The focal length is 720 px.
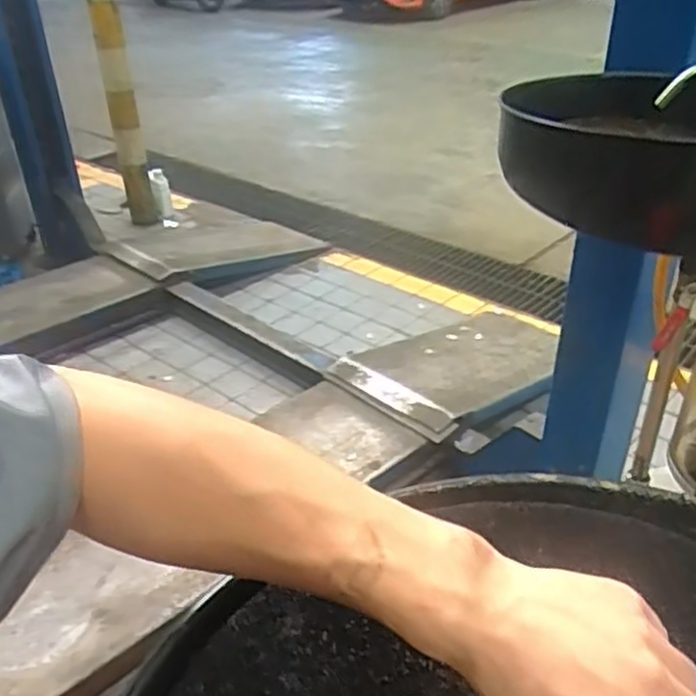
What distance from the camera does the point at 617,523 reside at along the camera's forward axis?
0.468m

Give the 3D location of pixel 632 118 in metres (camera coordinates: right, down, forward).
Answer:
(0.405, -0.315, 1.048)

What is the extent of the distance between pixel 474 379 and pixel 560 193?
1.535 metres

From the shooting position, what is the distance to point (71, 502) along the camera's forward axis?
33.3cm

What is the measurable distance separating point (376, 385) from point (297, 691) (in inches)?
76.46

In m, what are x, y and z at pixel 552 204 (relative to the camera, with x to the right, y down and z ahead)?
(0.260, -0.175, 0.931)

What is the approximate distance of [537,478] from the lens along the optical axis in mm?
500

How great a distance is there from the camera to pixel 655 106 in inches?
41.16

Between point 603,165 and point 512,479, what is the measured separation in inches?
20.47

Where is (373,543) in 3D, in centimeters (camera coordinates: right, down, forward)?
(1.3, 9.6, 34.0)

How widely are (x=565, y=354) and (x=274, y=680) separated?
1524 mm

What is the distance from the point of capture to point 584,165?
883mm

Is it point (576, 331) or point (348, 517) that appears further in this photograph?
point (576, 331)

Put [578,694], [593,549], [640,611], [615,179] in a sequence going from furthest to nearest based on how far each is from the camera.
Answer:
[615,179]
[593,549]
[640,611]
[578,694]

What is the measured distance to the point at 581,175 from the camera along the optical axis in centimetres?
89.4

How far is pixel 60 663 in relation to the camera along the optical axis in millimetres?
1505

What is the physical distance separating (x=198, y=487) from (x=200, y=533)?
27 mm

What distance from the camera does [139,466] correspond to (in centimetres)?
34.9

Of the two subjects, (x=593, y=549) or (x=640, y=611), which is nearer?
(x=640, y=611)

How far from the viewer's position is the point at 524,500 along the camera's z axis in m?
0.493

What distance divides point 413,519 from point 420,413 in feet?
6.156

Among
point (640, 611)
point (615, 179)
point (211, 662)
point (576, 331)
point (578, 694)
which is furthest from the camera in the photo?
point (576, 331)
